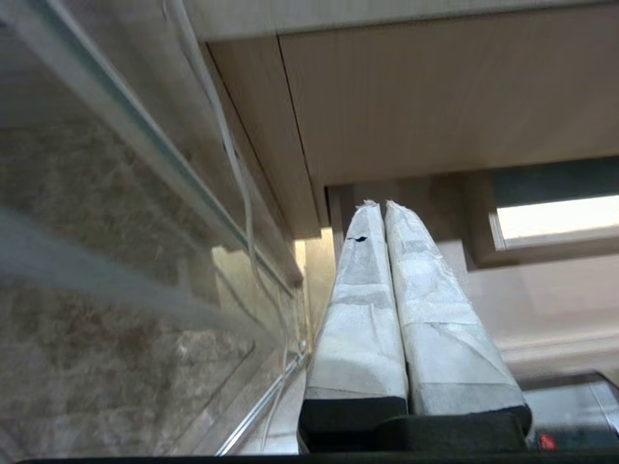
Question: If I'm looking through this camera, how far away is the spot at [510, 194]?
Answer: 82.7 cm

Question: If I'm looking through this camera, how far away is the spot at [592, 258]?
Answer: 75.2 cm

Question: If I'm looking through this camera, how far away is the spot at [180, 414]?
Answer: 94.2 cm

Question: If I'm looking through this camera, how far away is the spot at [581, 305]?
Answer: 72.8 cm

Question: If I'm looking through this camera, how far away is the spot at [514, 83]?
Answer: 41.8 cm

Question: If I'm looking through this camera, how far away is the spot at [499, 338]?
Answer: 72.2 cm

